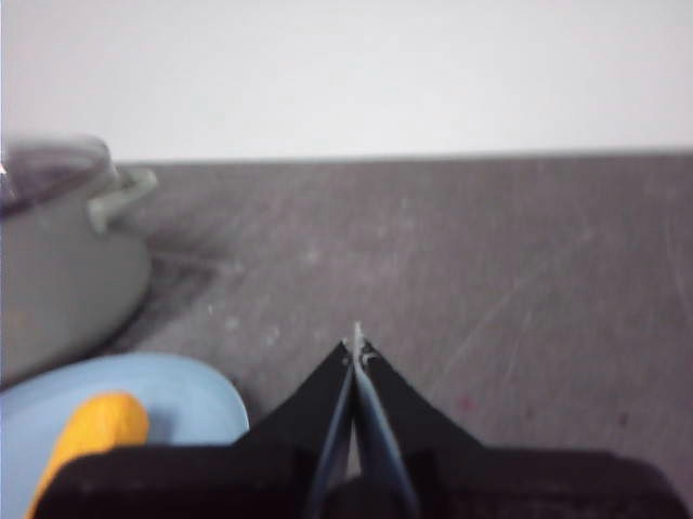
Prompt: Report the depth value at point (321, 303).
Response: About 42.4 cm.

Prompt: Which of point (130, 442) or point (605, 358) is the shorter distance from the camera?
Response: Looks like point (130, 442).

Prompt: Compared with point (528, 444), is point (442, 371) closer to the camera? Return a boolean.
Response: False

